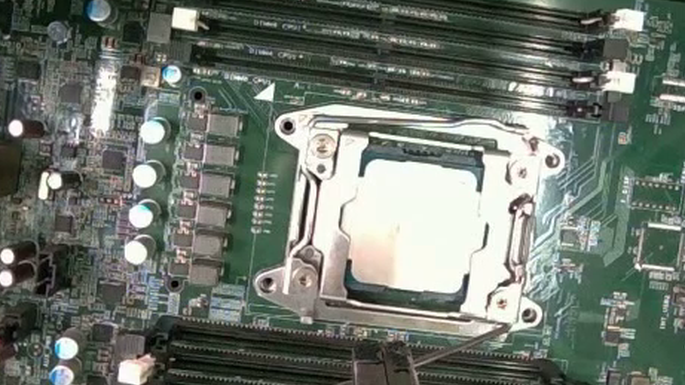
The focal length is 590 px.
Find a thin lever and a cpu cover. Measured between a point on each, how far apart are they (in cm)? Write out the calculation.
Thin lever: pixel (467, 344), depth ≈ 20.8 cm
Cpu cover: pixel (407, 125), depth ≈ 20.3 cm
Difference in the image plane ≈ 8.1 cm
Depth difference = 20.8 - 20.3 = 0.5 cm
Straight-line distance = √(difference in the image plane² + depth difference²) = √(8.1² + 0.5²) = 8.1 cm
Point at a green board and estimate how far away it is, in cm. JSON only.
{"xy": [638, 188], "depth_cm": 21.1}
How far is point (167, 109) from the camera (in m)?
0.202
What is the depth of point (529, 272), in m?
0.210
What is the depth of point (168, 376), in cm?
20.0
